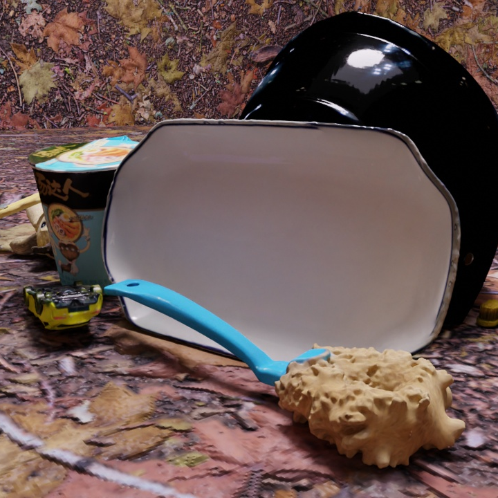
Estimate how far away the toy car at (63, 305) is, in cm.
48.8
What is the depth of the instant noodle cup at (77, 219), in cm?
56.4
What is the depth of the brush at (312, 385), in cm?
38.6
